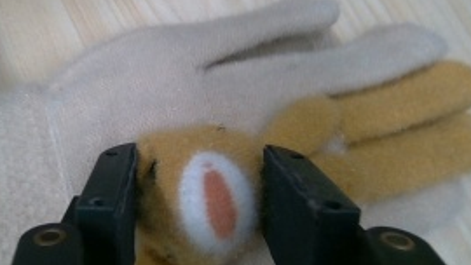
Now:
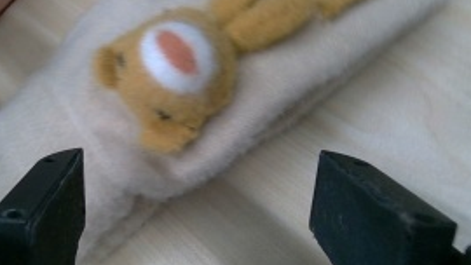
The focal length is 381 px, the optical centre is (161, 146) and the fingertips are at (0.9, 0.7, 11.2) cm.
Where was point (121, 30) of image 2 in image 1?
[159, 109]
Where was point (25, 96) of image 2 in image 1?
[8, 115]
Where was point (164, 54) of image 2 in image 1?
[206, 206]
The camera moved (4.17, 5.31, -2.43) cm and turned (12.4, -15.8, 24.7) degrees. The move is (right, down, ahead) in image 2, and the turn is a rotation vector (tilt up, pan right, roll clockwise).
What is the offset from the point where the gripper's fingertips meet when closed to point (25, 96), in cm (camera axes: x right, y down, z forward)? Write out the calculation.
In image 1: (8, 115)
Lens distortion: small
Corrected for the turn = (8, 115) rotated by (-12.4, 15.8, -24.7) degrees = (134, 237)
Parallax in y = 237 − 96 = 141 px
Pixels from centre = 237 − 146 = 91 px
Depth = (focal length × move down − pixels from centre × move ahead) / parallax = (381 × 5.31 − 91 × (-2.43)) / 141 = (2023.11 − (-221.13)) / 141 = 2244.24 / 141 = 15.9 cm
Right of the camera = (x − centre x) × depth / focal length = (25 − 161) × 15.9 / 381 = -5.7 cm
Down from the camera = (y − centre y) × depth / focal length = (96 − 146) × 15.9 / 381 = -2.1 cm
Offset = (right, down, depth) − fingertips = (-5.7, -2.1, 15.9) − (0.9, 0.7, 11.2) = (-6.6, -2.8, 4.7) cm
Is that point where the fingertips would close? no
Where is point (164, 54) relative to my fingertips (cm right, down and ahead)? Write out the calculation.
In image 1: (206, 206)
Lens distortion: small
Corrected for the turn = (206, 206) rotated by (-12.4, 15.8, -24.7) degrees = (366, 249)
Parallax in x = 366 − 164 = 202 px
Pixels from centre = 366 − 161 = 205 px
Depth = (focal length × move right − pixels from centre × move ahead) / parallax = (381 × 4.17 − 205 × (-2.43)) / 202 = (1588.77 − (-498.15)) / 202 = 2086.92 / 202 = 10.3 cm
Right of the camera = (x − centre x) × depth / focal length = (164 − 161) × 10.3 / 381 = 0.1 cm
Down from the camera = (y − centre y) × depth / focal length = (54 − 146) × 10.3 / 381 = -2.5 cm
Offset = (right, down, depth) − fingertips = (0.1, -2.5, 10.3) − (0.9, 0.7, 11.2) = (-0.8, -3.2, -0.9) cm
Is that point where the fingertips would close? no
